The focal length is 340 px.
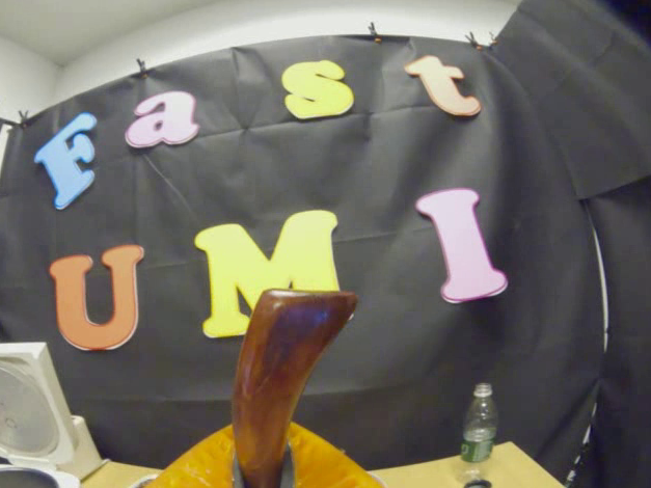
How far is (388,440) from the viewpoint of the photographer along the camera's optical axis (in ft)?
2.101

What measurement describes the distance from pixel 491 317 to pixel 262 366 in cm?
76.5

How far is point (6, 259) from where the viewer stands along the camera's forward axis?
0.641m

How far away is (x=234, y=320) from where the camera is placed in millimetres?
730

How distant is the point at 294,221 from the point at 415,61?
0.774 meters

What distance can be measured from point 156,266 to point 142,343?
225 millimetres

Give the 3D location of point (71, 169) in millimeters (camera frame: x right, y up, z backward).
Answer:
(-733, 292, -765)

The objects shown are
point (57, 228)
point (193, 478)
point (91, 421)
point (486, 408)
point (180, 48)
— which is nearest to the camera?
point (193, 478)

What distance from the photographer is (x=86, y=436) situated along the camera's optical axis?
1.619 ft

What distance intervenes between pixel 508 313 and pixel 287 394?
78.4 centimetres

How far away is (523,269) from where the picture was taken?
73.7 centimetres

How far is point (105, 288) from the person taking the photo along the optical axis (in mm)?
715

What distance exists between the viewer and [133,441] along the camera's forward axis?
60.8cm

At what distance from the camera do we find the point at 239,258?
0.775 meters

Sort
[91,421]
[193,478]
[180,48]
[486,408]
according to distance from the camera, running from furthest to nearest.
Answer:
[180,48], [91,421], [486,408], [193,478]

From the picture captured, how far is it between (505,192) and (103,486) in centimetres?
125.9

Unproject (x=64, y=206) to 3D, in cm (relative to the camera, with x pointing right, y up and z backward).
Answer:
(-72.5, 15.8, -73.6)

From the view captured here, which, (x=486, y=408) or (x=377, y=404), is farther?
(x=377, y=404)

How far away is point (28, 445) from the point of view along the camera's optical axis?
0.803 ft

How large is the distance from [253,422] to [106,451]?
91.6 cm

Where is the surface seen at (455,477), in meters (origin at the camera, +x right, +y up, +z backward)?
(0.287, -0.481, -0.459)

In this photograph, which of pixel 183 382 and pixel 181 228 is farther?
pixel 181 228

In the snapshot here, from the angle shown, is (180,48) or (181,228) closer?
(181,228)
